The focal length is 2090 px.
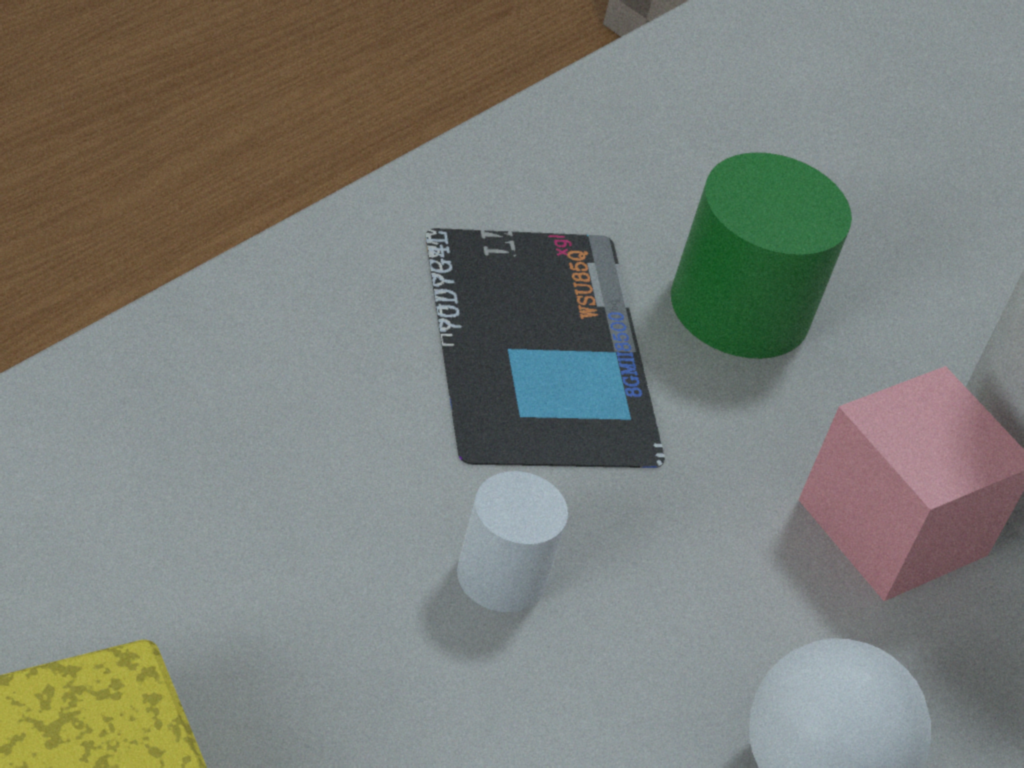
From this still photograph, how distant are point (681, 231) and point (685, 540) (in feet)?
0.379

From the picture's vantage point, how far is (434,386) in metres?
0.540

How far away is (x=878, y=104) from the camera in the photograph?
65.9cm

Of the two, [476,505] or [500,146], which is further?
[500,146]

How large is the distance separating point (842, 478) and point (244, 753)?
0.537ft

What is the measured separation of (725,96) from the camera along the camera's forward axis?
64.8 centimetres

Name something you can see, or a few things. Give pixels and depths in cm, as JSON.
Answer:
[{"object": "block", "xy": [914, 482], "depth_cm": 49.7}, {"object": "card", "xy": [540, 351], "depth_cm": 55.5}]

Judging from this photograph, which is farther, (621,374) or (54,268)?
(54,268)

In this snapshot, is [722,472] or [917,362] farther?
[917,362]

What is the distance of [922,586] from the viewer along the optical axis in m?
0.523

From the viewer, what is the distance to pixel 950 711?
498 millimetres

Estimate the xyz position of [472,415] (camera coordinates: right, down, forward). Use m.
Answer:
(-0.010, 0.008, 0.534)

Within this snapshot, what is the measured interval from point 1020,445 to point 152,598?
0.724 feet

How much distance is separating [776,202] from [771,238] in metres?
0.015

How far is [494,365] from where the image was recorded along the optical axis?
0.548 m

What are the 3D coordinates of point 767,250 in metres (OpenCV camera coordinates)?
(0.066, -0.035, 0.541)

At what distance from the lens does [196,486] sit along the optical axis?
0.503 meters

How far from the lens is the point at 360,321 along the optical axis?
0.552 metres
